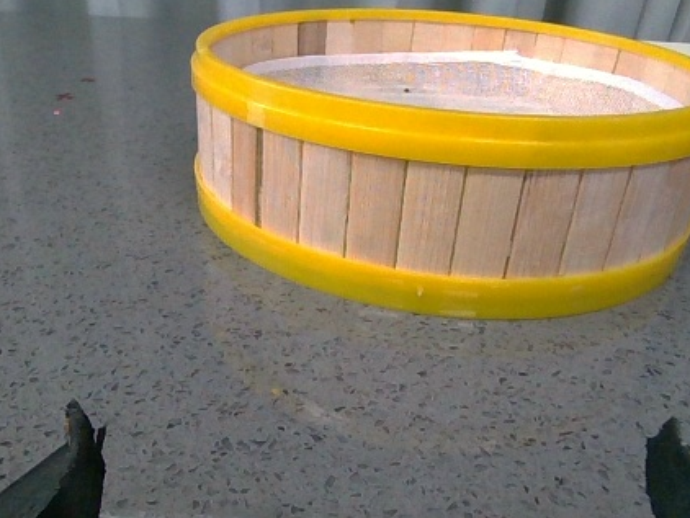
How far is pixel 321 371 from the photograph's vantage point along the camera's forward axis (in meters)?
0.188

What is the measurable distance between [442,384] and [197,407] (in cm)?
7.0

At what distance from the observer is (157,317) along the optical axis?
207mm

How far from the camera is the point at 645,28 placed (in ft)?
2.426

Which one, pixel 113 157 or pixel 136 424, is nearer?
pixel 136 424

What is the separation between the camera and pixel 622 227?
0.709ft

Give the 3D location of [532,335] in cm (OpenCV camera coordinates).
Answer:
(6.0, 2.5, 21.3)

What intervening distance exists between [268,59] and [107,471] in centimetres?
24.3

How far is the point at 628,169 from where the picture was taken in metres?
0.204

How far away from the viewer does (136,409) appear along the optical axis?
0.549ft

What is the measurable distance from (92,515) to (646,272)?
20.6cm

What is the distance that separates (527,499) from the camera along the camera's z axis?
0.151 m

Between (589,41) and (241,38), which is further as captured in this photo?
(589,41)

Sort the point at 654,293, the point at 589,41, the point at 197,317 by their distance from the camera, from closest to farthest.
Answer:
the point at 197,317 < the point at 654,293 < the point at 589,41

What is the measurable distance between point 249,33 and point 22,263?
0.160 metres

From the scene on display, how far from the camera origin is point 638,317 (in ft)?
0.749

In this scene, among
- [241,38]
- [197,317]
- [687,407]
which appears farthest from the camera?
[241,38]

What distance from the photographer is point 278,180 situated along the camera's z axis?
0.220m

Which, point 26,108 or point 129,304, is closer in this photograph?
point 129,304

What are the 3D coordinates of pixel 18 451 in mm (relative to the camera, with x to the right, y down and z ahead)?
(-79, 47, 151)

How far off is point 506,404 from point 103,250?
157 millimetres

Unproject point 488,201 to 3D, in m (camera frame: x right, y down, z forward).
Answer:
(0.043, -0.017, 0.200)

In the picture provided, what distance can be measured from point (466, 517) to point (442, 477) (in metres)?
0.012
